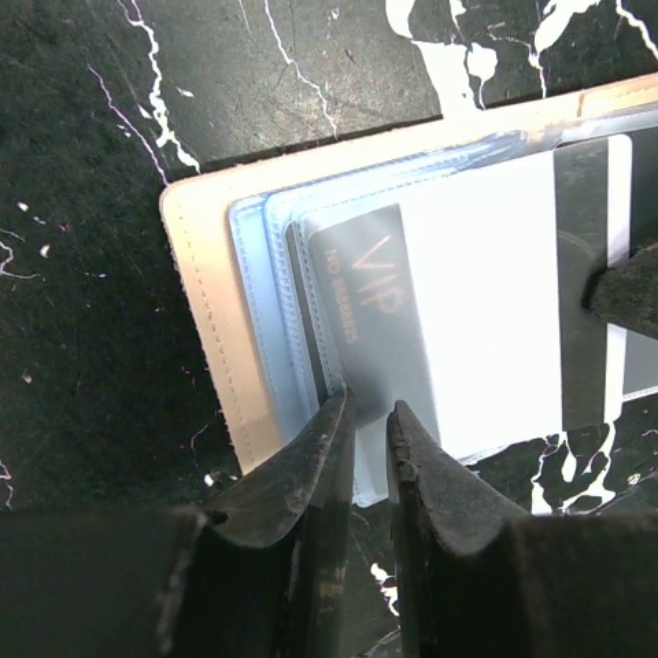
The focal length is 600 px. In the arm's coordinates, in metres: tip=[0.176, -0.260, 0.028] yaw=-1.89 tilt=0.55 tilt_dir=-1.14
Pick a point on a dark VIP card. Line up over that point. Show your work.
Dark VIP card: pixel (363, 287)
Where the gripper would land: (361, 398)
Offset right in the picture ≈ 0.000 m
Offset up in the picture ≈ 0.031 m
Picture right, in the arm's axes = (cos(yaw), sin(yaw)) = (cos(-1.89), sin(-1.89)) = (-0.314, -0.949)
Picture up, in the arm's axes = (-sin(yaw), cos(yaw)) = (0.949, -0.314)
Move = offset right * picture right + offset up * picture up = 0.000 * (-0.314, -0.949) + 0.031 * (0.949, -0.314) = (0.029, -0.010) m
New position = tip + move = (0.176, -0.260) + (0.029, -0.010) = (0.205, -0.270) m
Distance to move = sqrt(0.029^2 + (-0.010)^2) = 0.031 m
Lined up to begin with (within 0.02 m)? 0.031 >= 0.02, so no
